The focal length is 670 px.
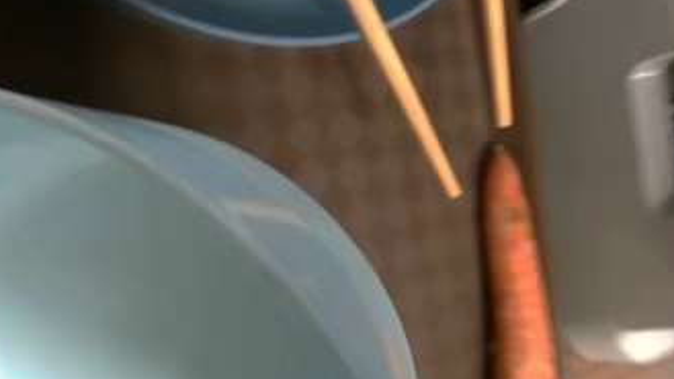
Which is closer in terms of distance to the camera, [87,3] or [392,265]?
[87,3]

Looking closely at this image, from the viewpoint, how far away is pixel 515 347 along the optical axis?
0.270 m

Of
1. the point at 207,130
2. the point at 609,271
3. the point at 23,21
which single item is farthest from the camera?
the point at 609,271

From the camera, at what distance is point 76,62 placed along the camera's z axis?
0.218 meters

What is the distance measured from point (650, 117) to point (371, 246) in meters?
0.125

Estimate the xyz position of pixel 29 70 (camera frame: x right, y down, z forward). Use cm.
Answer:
(-9.0, -3.5, 21.1)

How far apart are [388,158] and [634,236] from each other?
109 millimetres

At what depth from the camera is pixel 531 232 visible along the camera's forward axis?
0.280 metres

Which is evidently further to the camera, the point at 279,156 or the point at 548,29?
the point at 548,29

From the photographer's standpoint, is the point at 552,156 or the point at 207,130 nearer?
the point at 207,130

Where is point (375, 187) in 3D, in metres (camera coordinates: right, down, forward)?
(0.016, 0.000, 0.265)

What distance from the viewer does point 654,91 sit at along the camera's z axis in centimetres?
26.0

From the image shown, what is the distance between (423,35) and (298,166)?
8.2cm

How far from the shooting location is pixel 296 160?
0.819 feet

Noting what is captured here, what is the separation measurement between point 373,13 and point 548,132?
0.130 metres

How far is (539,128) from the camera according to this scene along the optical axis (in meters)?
0.303

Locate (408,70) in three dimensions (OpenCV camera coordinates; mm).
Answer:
(30, -48, 277)

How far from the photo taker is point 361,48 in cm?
26.7

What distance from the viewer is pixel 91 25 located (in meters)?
0.221

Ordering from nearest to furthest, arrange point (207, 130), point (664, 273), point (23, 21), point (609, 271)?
point (23, 21), point (207, 130), point (664, 273), point (609, 271)

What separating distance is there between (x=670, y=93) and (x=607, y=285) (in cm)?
8.7

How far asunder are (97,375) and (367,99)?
6.26 inches

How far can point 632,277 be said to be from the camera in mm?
272
